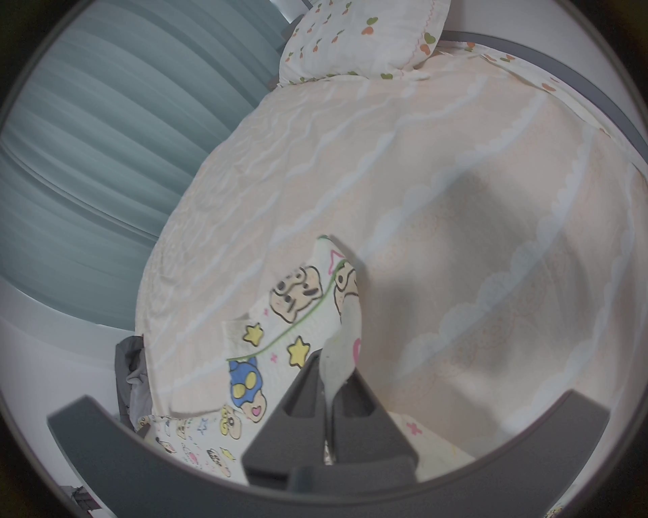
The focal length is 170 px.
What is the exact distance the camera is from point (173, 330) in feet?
0.926

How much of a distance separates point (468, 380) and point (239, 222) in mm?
301

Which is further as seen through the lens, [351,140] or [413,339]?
[351,140]

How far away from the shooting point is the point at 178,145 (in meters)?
0.750

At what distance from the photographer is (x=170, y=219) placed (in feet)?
2.473

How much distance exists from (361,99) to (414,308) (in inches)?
11.06

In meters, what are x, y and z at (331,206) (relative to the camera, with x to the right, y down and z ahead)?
(0.007, -0.049, 0.157)

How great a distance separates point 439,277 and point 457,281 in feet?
0.037

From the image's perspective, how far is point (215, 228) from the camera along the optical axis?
0.299 metres

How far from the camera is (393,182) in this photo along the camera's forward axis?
0.418 ft

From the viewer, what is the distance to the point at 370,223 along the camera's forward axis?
12.9cm

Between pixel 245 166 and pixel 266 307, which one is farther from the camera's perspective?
pixel 245 166

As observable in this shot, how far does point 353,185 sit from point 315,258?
75 millimetres

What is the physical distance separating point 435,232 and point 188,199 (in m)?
0.871

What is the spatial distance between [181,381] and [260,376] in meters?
0.252

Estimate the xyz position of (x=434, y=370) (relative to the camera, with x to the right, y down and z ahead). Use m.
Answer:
(0.061, 0.061, 0.077)

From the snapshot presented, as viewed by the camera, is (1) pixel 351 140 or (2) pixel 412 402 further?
(1) pixel 351 140

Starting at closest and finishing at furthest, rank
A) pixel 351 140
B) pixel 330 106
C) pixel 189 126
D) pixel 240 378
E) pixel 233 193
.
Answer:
pixel 240 378 → pixel 351 140 → pixel 330 106 → pixel 233 193 → pixel 189 126

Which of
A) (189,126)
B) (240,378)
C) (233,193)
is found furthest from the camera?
(189,126)

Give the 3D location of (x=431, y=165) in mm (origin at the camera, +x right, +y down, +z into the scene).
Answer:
(85, -74, 114)

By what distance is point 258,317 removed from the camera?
0.150 metres

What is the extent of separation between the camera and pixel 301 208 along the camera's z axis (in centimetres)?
17.9

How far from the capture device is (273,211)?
0.206 m
